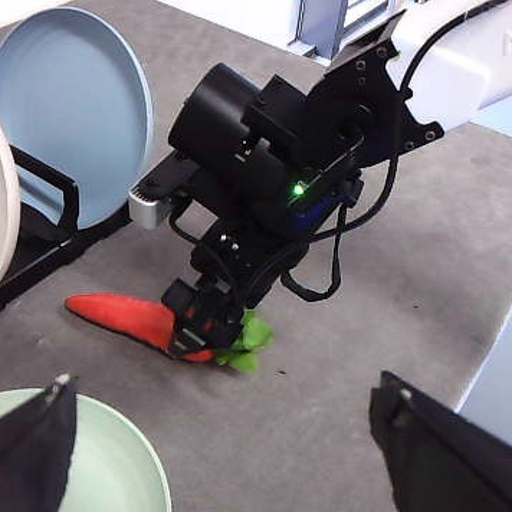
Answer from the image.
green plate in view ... Yes.
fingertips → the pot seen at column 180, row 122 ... Not visible.
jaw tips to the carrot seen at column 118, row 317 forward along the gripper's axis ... 0.377 m.
